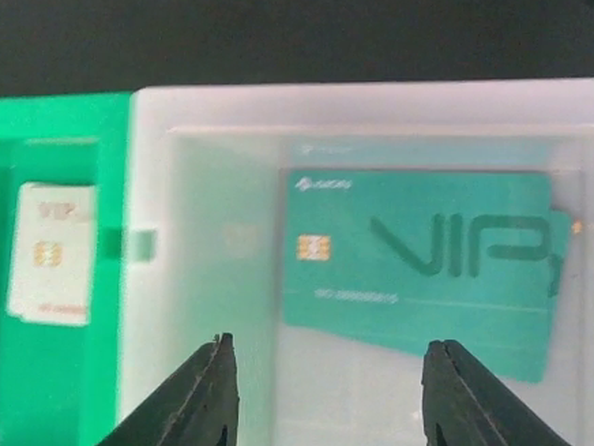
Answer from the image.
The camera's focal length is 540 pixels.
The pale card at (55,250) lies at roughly 22 centimeters from the camera.
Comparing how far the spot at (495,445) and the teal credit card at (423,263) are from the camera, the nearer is the spot at (495,445).
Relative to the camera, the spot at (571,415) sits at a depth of 16 centimeters.
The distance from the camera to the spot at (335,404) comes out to 18 centimeters.
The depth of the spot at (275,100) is 11 centimeters.
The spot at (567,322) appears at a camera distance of 16 centimeters.
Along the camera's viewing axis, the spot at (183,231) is 12 centimeters out.
